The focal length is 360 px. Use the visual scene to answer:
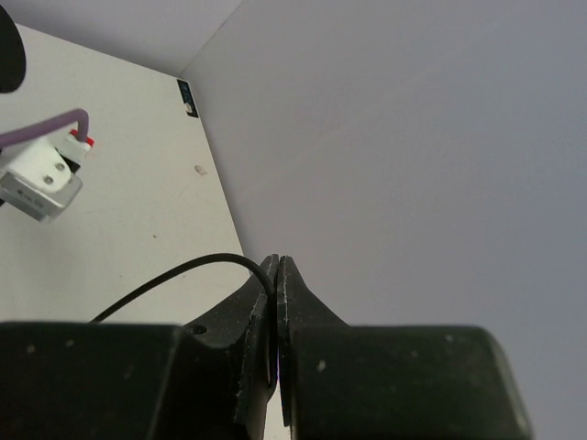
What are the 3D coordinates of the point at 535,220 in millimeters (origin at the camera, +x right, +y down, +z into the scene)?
(334, -7, 491)

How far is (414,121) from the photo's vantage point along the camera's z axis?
1.940ft

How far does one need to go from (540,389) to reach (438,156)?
36.2cm

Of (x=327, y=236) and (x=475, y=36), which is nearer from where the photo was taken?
(x=475, y=36)

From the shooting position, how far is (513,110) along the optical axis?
0.50 meters

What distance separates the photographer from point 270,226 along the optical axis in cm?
78.7

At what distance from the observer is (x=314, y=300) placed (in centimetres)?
9.7

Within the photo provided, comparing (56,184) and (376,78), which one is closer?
(56,184)

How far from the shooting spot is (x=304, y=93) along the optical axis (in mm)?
718

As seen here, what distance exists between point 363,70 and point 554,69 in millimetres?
287

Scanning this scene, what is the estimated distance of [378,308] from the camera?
636 mm

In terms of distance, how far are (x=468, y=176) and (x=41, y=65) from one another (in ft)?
2.48

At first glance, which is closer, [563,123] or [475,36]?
[563,123]

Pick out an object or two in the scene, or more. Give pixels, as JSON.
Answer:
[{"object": "cord", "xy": [179, 271]}]

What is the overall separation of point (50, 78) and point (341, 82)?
529mm

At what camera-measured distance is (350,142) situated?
662 mm

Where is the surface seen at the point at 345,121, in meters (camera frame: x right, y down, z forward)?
(0.096, -0.194, 0.667)

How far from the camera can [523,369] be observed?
50.1cm
